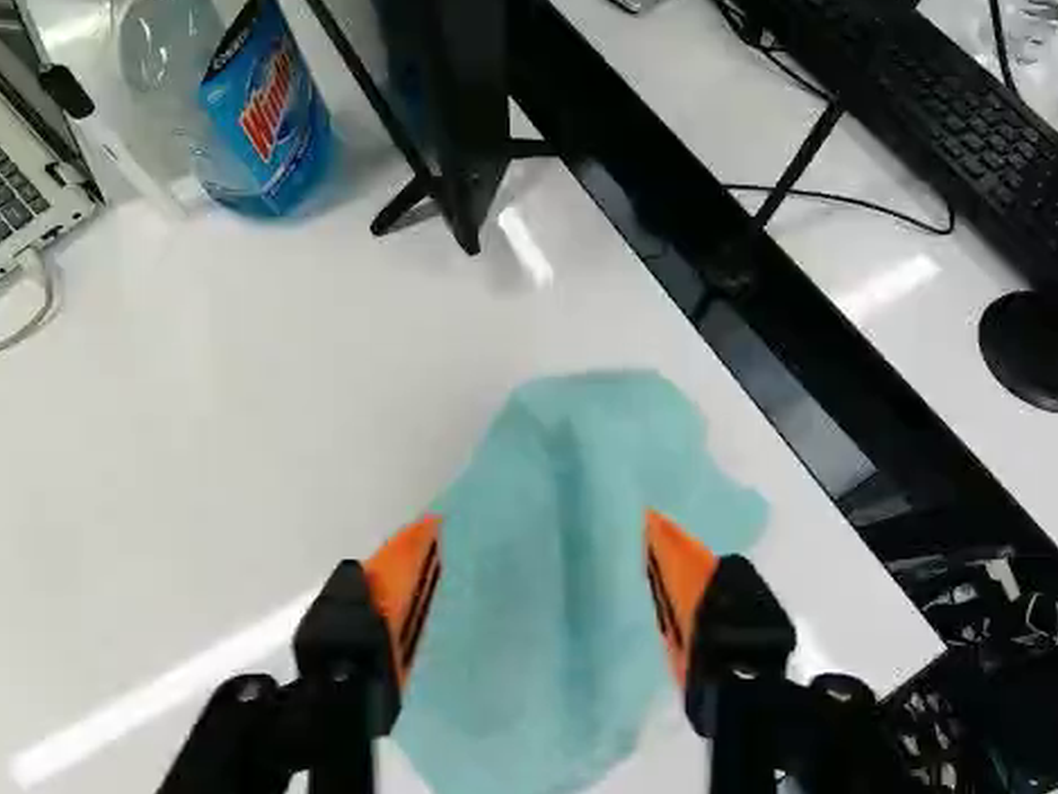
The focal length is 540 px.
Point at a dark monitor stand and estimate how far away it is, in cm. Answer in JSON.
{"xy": [447, 57], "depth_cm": 22.9}
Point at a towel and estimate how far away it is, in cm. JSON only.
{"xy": [576, 463], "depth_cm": 31.7}
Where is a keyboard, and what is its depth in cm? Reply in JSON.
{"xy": [941, 111], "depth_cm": 38.8}
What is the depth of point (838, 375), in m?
0.382
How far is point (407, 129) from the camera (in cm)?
32.2
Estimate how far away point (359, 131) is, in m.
0.431
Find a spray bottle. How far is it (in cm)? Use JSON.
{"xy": [262, 116], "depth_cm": 34.0}
